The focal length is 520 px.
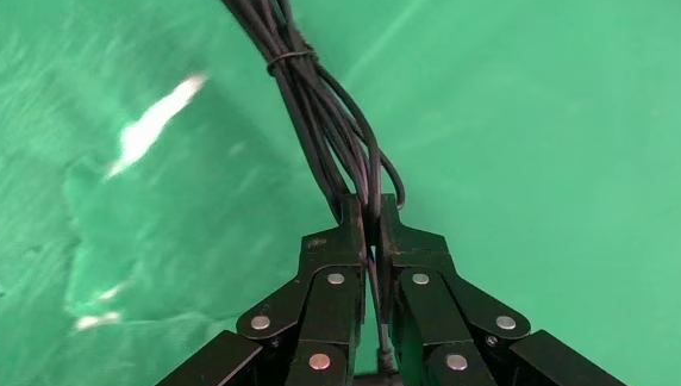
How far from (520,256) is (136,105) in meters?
0.149

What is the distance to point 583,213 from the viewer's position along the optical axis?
0.639 ft

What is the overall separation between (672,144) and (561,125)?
1.77 inches

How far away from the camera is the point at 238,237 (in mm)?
183

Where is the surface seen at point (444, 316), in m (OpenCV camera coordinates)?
(0.020, 0.024, 0.101)

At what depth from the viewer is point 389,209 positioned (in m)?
0.150

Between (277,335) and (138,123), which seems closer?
(277,335)

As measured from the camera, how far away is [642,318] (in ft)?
0.644

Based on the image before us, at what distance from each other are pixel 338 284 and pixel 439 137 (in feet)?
0.314

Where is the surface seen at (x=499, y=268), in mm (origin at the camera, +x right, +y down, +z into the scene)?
(59, 28, 191)

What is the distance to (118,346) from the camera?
0.580 ft

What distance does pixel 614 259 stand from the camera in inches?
7.71

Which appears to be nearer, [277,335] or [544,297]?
[277,335]

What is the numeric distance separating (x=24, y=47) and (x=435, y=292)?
164 millimetres

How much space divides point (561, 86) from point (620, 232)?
60 mm

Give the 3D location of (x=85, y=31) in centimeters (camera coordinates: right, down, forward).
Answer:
(-9.0, -5.7, 18.3)

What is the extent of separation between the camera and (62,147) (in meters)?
0.179

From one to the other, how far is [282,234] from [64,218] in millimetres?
75

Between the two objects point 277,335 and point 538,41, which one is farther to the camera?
point 538,41

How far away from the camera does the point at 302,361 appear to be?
88 mm

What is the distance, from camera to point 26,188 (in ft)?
0.582
